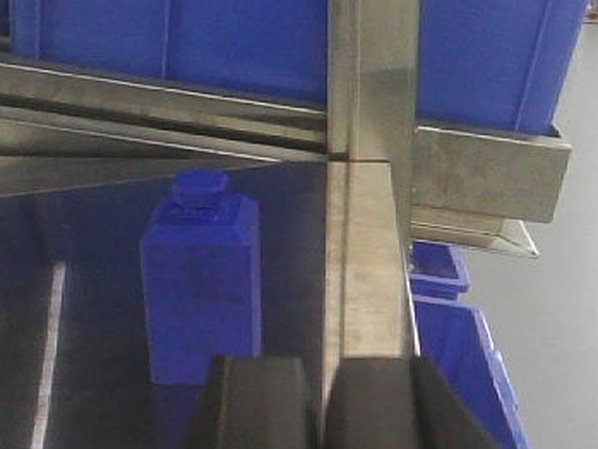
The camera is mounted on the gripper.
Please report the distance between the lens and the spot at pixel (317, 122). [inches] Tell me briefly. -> Maybe 25.5 in.
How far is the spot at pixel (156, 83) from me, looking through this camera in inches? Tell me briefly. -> 26.0 in from the camera.
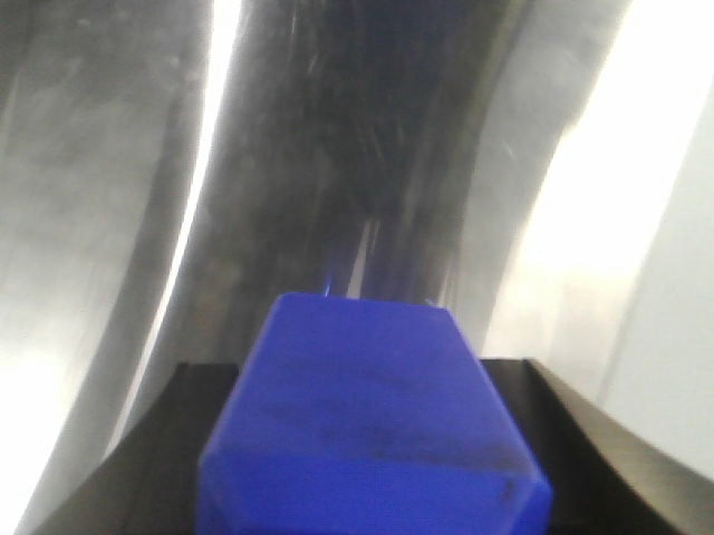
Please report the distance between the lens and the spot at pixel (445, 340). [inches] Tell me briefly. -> Maybe 3.8 in.
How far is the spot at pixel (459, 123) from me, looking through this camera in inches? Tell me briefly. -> 7.7 in from the camera.
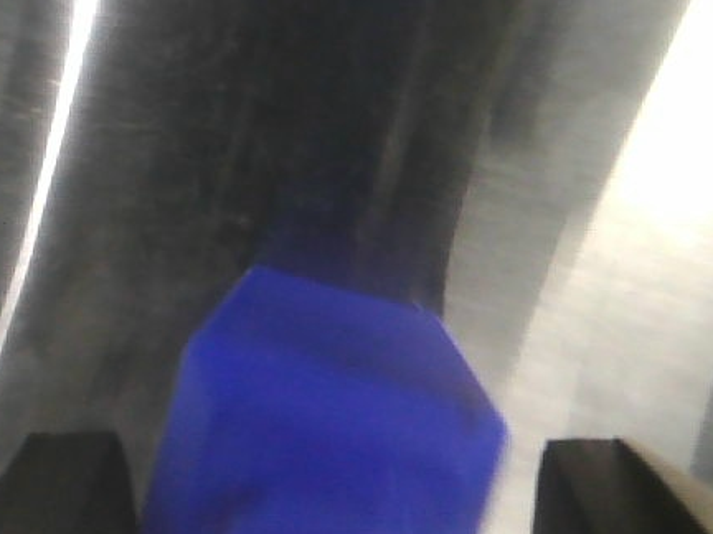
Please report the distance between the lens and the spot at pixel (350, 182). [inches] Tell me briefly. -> Maybe 6.9 in.
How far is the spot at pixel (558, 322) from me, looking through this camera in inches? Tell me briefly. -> 7.1 in from the camera.
